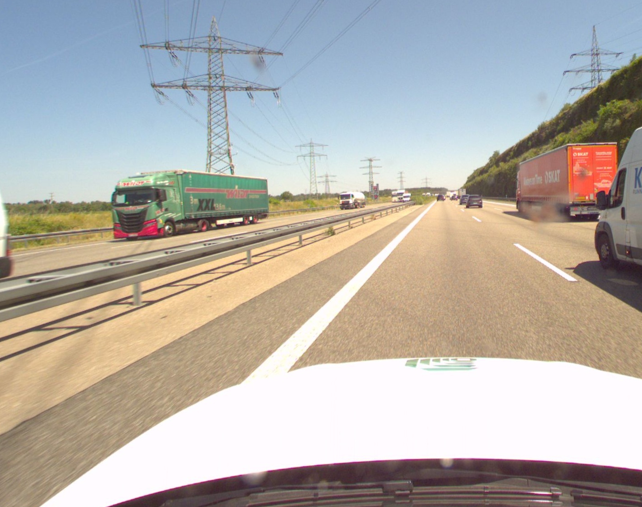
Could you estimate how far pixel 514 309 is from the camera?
5384mm

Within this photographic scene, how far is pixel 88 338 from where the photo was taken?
237 inches

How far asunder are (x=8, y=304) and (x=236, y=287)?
345cm

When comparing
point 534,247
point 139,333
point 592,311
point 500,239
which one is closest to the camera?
point 592,311

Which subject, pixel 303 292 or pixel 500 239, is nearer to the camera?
pixel 303 292

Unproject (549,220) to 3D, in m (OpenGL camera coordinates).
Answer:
(12.65, 1.65, -22.29)

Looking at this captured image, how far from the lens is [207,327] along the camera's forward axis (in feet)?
19.4

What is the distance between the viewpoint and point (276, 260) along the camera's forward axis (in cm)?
1191

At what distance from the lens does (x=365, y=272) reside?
903 cm

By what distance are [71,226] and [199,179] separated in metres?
20.7

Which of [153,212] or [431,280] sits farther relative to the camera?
[153,212]

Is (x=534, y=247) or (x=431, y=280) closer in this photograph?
(x=431, y=280)

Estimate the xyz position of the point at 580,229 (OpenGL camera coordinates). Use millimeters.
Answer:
(10455, 812, -15967)

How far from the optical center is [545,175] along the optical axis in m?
24.5

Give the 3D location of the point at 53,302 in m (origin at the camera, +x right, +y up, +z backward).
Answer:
(-2.75, -0.46, -5.78)

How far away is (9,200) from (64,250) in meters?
1.65

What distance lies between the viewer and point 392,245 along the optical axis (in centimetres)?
1364

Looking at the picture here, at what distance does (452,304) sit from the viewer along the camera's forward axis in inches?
239

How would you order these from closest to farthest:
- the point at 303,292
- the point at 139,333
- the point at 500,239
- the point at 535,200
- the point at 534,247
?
the point at 139,333, the point at 303,292, the point at 534,247, the point at 500,239, the point at 535,200

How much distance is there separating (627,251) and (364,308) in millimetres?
4690

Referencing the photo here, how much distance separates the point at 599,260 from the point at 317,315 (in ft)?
21.8

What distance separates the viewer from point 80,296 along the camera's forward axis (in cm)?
614

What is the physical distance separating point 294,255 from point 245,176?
89.9ft
